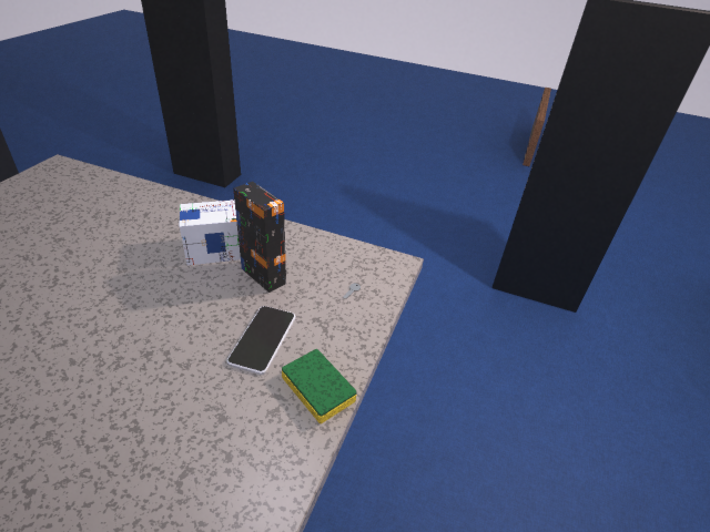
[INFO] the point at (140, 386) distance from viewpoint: 29.1 inches
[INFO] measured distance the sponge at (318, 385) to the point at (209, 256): 15.2 inches
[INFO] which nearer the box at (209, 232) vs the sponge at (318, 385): The sponge
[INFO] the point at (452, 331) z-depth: 81.1 inches
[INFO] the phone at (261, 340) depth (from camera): 32.0 inches
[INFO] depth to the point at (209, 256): 37.9 inches
